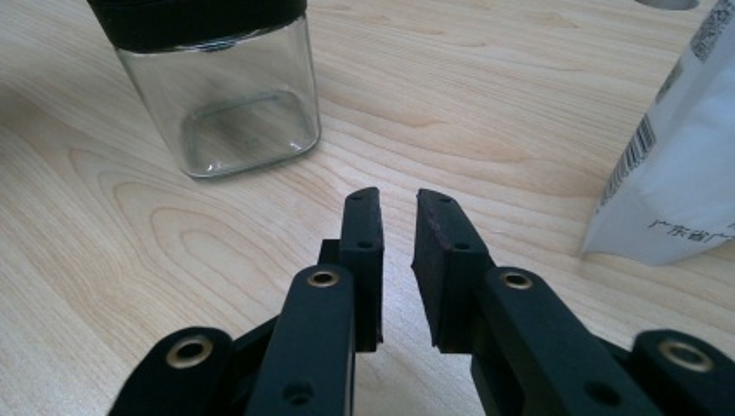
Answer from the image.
In this picture, how far from the camera is the carton near (676, 174)? Report lengths in mm. Just the number.
115
How far does the camera sit from the jar near (226, 96)? Report lengths in mm. Just the number.
147
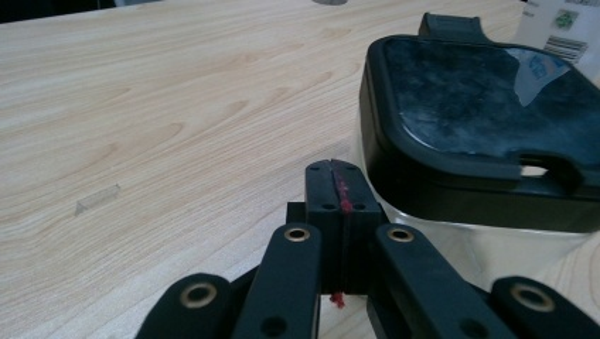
In this picture, how far from the camera is the spot at pixel (94, 79)? Report lengths in mm. Just the number.
239
How far does the camera sit from the spot at pixel (43, 27)? Report lengths in mm. Just the number.
295
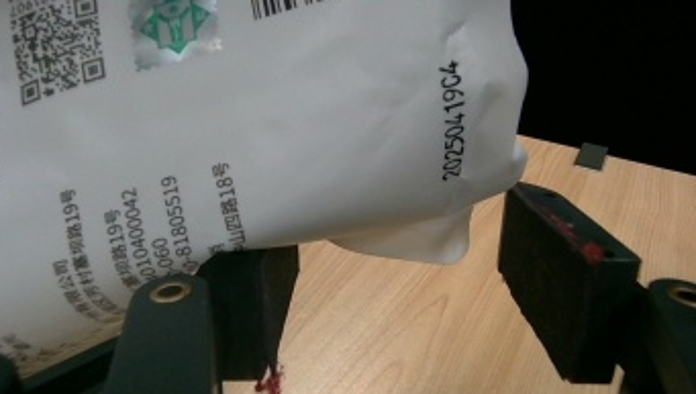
In this picture, how far from the camera is the spot at pixel (145, 366)? Report lengths in mm. Just the number.
51
How far does the camera sit from the spot at pixel (192, 325)? Report lengths in mm. Just the number.
57
